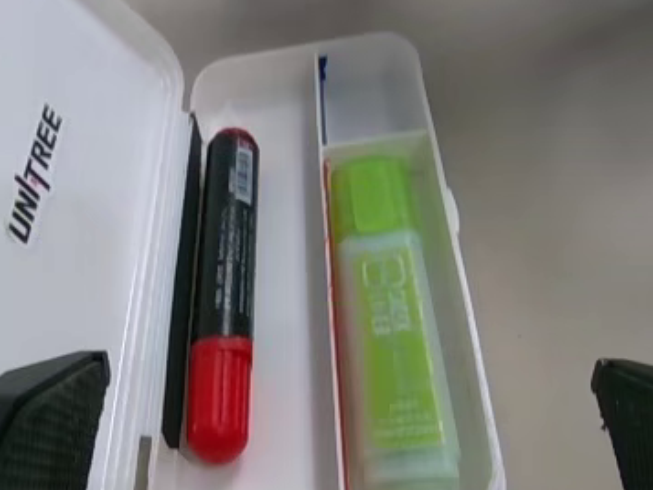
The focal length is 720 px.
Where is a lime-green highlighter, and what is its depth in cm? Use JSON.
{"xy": [397, 403], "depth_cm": 17.5}
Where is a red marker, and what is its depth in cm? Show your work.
Location: (225, 262)
Endpoints: (195, 295), (251, 297)
Size in pixels = √((251 - 195)² + (297 - 295)²) = 56 px
Real size ≈ 1.6 cm
Distance = focal length · real size / size in pixels = 720 · 1.6 / 56 = 20.6 cm
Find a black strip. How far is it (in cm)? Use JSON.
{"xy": [185, 258], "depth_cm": 22.0}
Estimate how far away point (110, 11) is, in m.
0.24
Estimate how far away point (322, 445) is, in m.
0.18
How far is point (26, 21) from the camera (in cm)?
20.4
